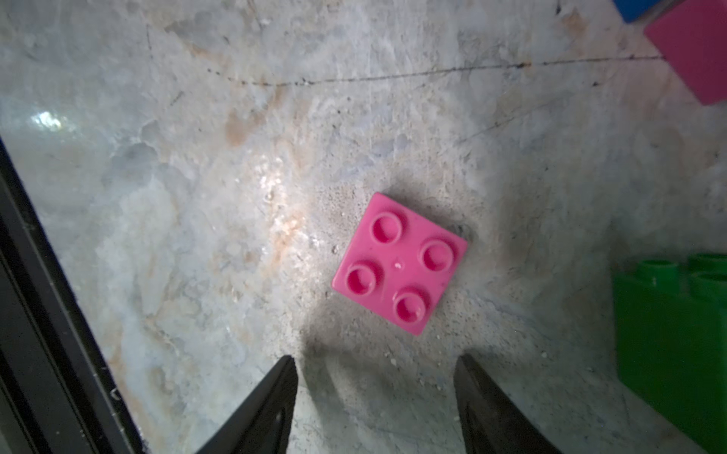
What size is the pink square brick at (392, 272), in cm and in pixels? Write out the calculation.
Real span ≈ 3.3 cm
Edges: (371, 310), (423, 217)
Span in pixels = √((423 - 371)² + (310 - 217)²) = 107 px
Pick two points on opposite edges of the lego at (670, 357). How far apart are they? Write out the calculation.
Real span ≈ 4.5 cm
Edges: (670, 261), (670, 420)
Span in pixels = 420 - 261 = 159 px
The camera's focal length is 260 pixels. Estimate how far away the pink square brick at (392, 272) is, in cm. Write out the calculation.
Distance = focal length × real span / span in pixels = 260 × 3.3 / 107 = 8.0 cm
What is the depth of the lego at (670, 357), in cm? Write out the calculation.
Distance = focal length × real span / span in pixels = 260 × 4.5 / 159 = 7.4 cm
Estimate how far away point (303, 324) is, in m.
0.103
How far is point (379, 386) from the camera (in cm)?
10.1
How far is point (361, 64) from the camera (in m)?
0.090
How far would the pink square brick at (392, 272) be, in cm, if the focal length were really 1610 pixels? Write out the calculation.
Distance = focal length × real span / span in pixels = 1610 × 3.3 / 107 = 49.7 cm
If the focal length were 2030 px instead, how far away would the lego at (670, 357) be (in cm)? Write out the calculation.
Distance = focal length × real span / span in pixels = 2030 × 4.5 / 159 = 57.5 cm
